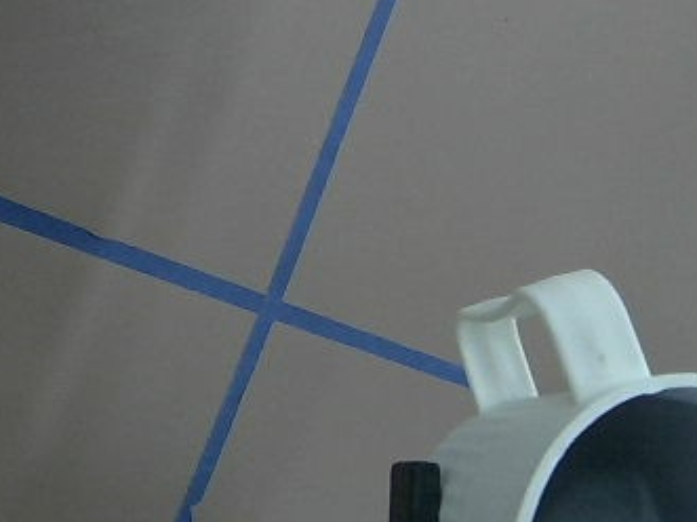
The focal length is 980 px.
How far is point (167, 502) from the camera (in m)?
0.461
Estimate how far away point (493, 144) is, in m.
0.525
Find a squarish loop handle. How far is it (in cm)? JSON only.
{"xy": [584, 314], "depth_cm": 24.7}
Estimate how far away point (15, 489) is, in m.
0.426
